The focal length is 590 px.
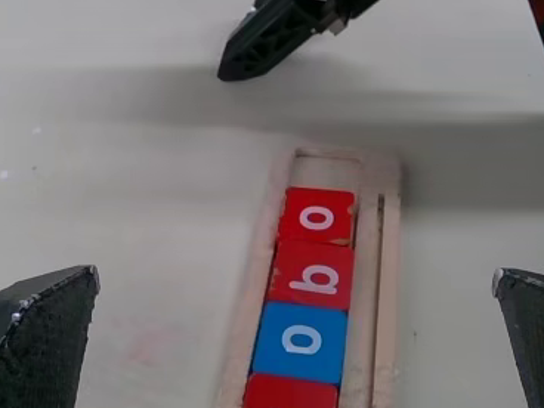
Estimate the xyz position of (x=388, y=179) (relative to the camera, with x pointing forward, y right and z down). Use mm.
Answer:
(277, 54, -11)

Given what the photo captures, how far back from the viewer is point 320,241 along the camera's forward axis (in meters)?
0.244

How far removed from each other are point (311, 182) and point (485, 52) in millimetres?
164

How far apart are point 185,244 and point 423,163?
12.4 cm

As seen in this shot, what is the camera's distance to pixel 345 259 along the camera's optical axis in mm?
236

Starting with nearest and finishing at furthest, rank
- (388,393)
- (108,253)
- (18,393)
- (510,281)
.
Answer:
(18,393) < (510,281) < (388,393) < (108,253)

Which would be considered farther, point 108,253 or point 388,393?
point 108,253

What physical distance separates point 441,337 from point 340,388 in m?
0.047

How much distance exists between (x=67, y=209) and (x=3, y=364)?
0.202 meters

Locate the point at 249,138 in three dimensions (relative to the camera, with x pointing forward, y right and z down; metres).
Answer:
(0.298, -0.012, -0.033)

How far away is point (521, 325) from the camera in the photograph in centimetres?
9.6

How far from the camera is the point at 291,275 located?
230 millimetres

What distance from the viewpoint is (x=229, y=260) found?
242mm

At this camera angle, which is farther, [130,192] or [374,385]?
[130,192]

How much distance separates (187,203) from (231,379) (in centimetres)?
9.1

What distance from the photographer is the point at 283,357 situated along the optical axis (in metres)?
0.204

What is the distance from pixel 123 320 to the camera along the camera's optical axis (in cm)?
21.9

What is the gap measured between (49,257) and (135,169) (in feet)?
0.204

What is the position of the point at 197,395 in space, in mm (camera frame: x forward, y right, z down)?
(200, -26, 67)

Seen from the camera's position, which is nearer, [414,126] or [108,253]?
[108,253]

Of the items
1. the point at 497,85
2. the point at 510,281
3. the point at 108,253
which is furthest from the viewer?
the point at 497,85

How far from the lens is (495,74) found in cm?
34.6

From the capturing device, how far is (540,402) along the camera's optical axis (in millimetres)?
88
